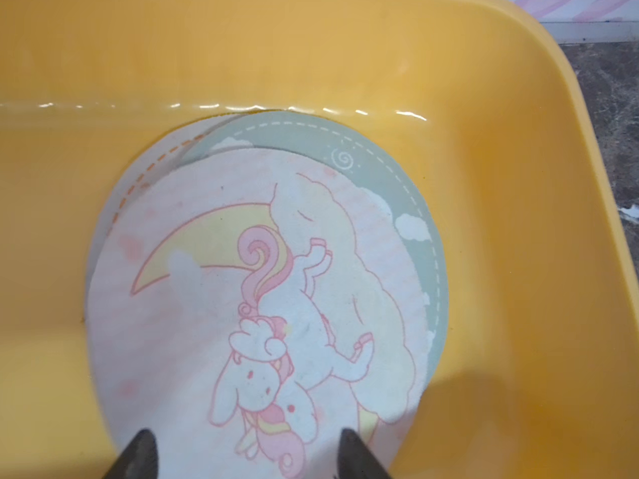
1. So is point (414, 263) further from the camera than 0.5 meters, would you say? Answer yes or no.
no
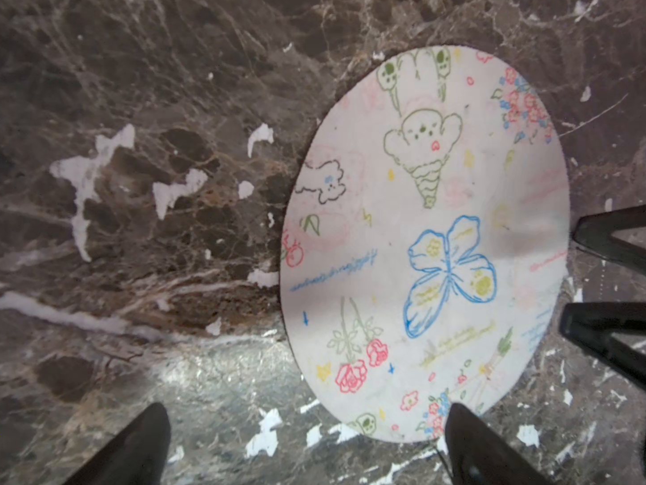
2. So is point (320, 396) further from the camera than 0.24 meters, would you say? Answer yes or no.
no
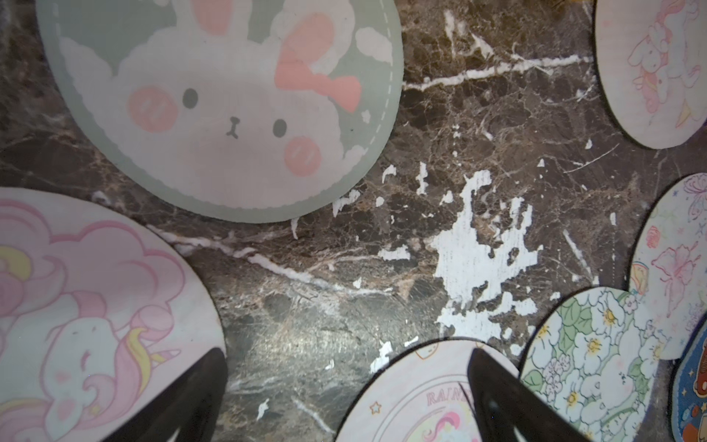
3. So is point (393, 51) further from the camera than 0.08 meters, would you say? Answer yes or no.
yes
